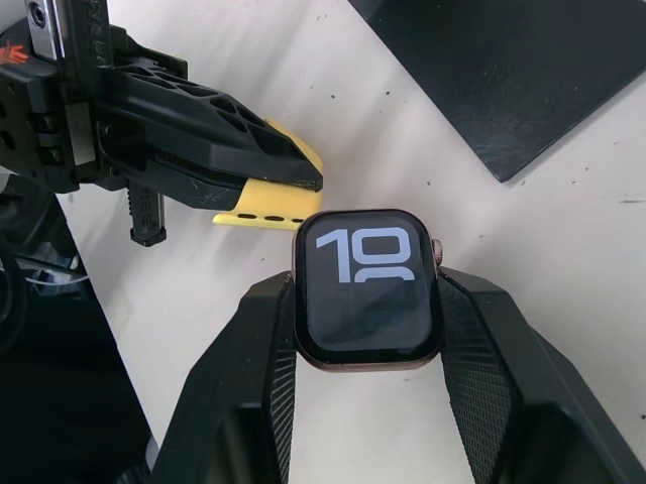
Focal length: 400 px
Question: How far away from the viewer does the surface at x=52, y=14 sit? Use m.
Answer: 0.106 m

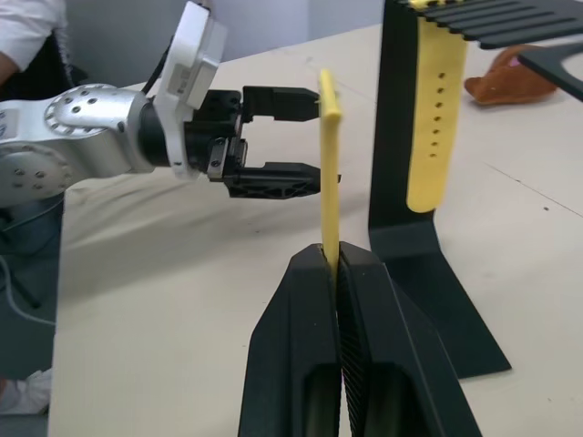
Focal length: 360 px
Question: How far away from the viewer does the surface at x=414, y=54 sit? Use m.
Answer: 0.194 m

